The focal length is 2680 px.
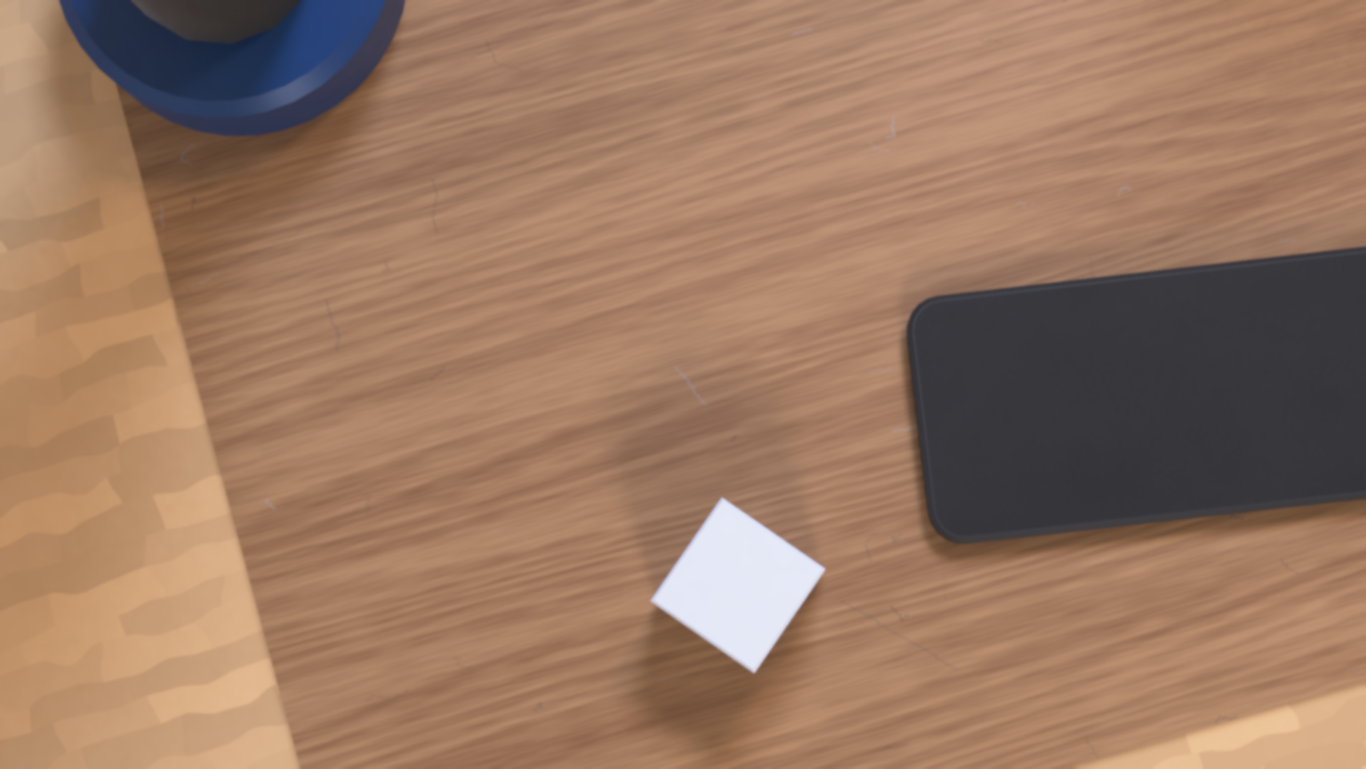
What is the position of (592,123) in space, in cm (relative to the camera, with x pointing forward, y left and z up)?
(77.2, 2.6, 7.5)

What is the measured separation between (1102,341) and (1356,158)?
9.1cm

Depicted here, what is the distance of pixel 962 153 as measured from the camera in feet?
2.518

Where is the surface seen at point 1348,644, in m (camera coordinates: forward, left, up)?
(0.750, -0.187, -0.073)

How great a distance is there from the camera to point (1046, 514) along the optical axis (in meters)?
0.748

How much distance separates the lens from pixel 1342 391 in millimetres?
748

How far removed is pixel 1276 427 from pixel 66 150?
1.167ft

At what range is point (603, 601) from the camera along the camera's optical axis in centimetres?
75.9

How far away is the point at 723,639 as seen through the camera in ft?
2.372

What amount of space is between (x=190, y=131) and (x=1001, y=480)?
254 millimetres

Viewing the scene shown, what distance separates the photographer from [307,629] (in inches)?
29.99

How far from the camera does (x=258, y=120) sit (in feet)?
2.472

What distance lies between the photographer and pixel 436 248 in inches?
30.35

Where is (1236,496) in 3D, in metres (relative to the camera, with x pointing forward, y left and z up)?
(0.747, -0.154, -0.031)

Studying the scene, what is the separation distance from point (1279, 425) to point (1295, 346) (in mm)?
23

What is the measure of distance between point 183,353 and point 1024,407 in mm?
241

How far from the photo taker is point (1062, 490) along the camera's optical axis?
29.49 inches

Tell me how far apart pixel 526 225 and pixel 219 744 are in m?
0.172
